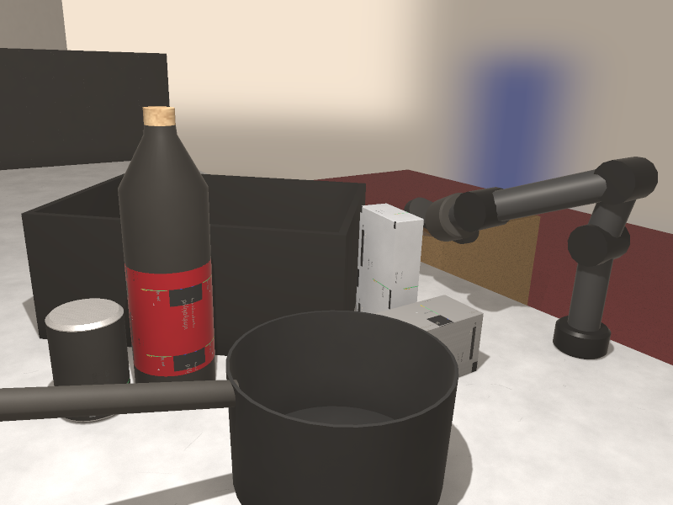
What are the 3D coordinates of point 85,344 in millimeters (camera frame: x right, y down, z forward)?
(-244, 90, 560)

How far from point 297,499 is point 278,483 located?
0.02 metres

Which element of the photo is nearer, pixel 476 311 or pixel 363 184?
pixel 476 311

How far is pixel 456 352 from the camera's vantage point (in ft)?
2.24

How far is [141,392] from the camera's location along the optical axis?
42.3 cm

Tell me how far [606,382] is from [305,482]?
44.4 cm

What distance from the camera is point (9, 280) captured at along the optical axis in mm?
945

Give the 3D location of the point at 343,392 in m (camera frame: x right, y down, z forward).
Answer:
(0.008, 0.151, 0.622)

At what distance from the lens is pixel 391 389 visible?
601 millimetres

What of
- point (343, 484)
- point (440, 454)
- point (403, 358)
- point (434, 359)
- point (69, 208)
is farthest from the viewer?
point (69, 208)

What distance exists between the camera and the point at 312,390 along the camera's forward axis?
61.6cm

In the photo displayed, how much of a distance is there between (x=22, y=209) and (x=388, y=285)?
1043mm

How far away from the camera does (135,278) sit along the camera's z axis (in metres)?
0.58

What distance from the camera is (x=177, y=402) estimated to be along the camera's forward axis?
0.43 metres

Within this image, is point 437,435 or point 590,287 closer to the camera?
point 437,435

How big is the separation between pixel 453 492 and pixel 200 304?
307 mm

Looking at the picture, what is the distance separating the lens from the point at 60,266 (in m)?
0.72

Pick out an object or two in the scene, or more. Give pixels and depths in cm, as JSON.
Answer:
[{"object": "box", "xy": [388, 258], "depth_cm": 70.4}, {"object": "pot", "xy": [310, 386], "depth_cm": 61.4}, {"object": "bottle", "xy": [167, 257], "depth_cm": 56.5}, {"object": "can", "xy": [87, 346], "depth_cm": 56.2}]
